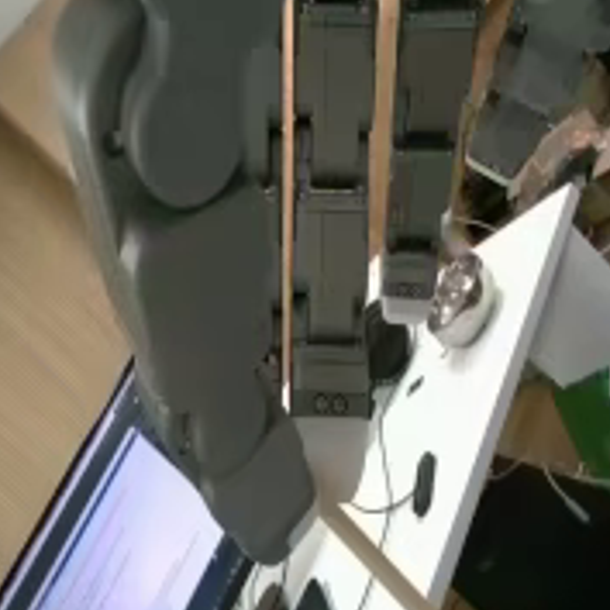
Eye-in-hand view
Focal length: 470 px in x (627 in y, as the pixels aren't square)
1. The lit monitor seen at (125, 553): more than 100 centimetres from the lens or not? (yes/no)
no
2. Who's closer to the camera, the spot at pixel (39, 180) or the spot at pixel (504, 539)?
the spot at pixel (504, 539)
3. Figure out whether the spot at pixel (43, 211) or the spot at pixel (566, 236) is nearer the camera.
the spot at pixel (566, 236)
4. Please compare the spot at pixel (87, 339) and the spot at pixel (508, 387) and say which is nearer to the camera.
the spot at pixel (508, 387)
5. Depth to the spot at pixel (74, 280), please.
approximately 245 centimetres
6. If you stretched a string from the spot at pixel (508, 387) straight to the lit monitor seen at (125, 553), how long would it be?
approximately 63 centimetres
